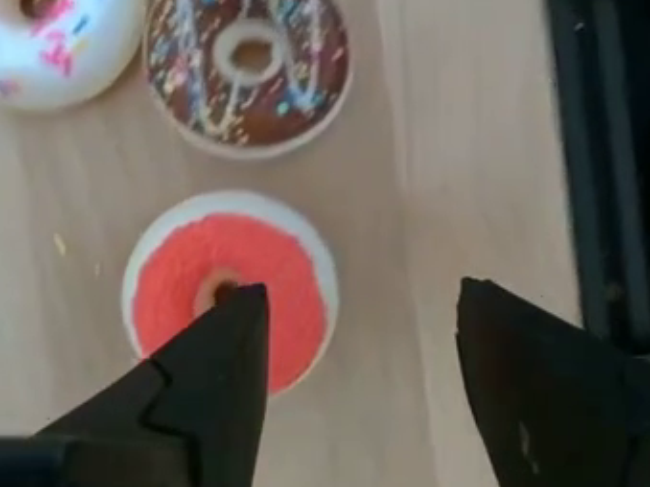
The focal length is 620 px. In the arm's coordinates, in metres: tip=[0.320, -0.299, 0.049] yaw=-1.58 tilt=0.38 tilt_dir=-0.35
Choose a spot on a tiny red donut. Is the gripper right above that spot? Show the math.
Tiny red donut: at (232, 242)
Where the gripper would land: (328, 273)
Error right in the picture ≈ -0.021 m
Error up in the picture ≈ 0.007 m
Picture right, in the arm's axes = (cos(yaw), sin(yaw)) = (cos(-1.58), sin(-1.58)) = (-0.009, -1.000)
Picture up, in the arm's axes = (-sin(yaw), cos(yaw)) = (1.000, -0.009)
Move = error right * picture right + error up * picture up = -0.021 * (-0.009, -1.000) + 0.007 * (1.000, -0.009) = (0.007, 0.021) m
Goal = tip + move = (0.320, -0.299) + (0.007, 0.021) = (0.327, -0.278) m
Length of the move = sqrt(0.007^2 + 0.021^2) = 0.022 m
Lined up (within 0.02 m)? 0.022 >= 0.02, so no
